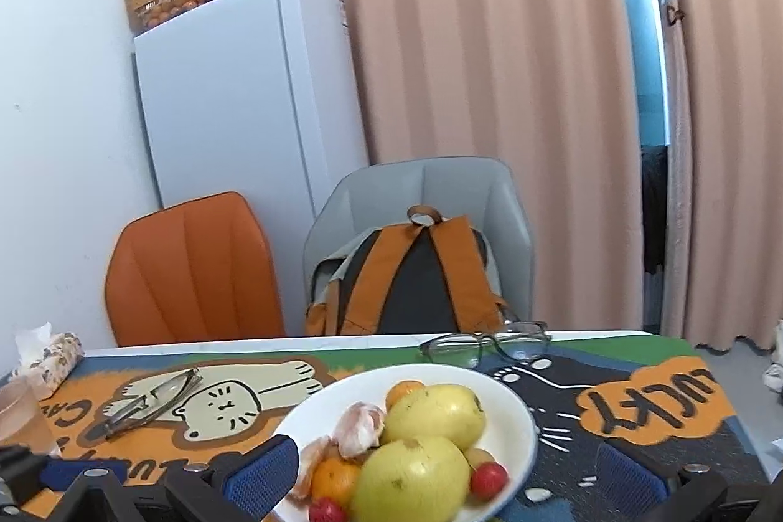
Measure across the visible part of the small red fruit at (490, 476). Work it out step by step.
Real size ~ 2.6 cm
Edges: (473, 494), (502, 465)
Apparent size = sqrt((502 - 473)**2 + (494 - 465)**2) = 41 px
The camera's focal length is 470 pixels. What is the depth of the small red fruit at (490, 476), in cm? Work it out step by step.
Depth = focal length * real size / apparent size = 470 * 2.6 / 41 = 29.8 cm
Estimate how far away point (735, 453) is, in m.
0.309
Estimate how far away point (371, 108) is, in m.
1.389
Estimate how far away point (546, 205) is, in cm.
148.4
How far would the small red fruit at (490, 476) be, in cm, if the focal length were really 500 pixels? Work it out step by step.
Depth = focal length * real size / apparent size = 500 * 2.6 / 41 = 31.7 cm
